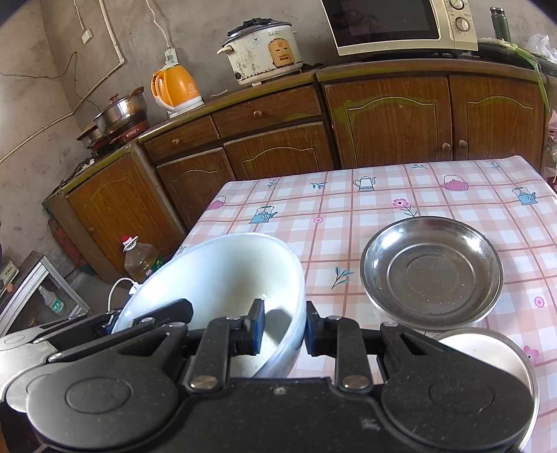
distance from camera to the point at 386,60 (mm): 560
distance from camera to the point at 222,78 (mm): 1077
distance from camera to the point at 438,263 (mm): 321
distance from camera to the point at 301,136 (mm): 748
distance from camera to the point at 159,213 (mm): 1079
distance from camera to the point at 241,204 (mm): 630
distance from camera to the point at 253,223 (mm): 550
